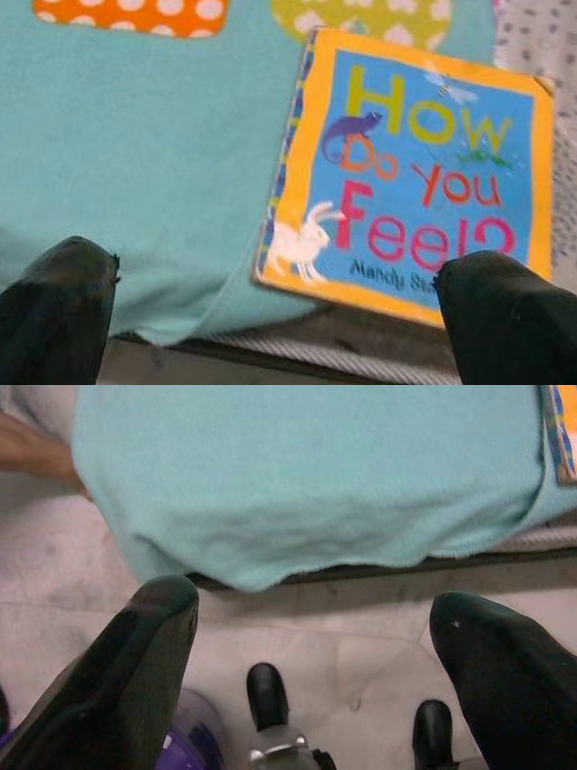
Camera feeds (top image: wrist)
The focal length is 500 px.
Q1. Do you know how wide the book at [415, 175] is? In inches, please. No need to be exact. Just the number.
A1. 6

